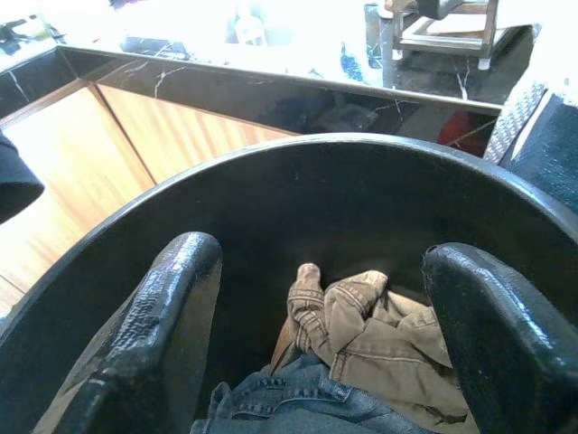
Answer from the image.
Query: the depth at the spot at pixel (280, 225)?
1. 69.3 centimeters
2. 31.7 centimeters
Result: 2
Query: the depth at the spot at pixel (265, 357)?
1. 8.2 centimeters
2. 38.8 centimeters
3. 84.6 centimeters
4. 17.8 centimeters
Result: 2
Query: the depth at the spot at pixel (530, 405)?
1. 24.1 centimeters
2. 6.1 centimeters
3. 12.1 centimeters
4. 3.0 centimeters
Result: 2
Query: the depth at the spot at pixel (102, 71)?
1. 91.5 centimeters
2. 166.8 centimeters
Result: 1
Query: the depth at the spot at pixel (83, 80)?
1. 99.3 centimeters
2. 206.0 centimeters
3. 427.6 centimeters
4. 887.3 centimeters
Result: 1
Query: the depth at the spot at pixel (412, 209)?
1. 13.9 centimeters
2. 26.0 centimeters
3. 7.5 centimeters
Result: 2
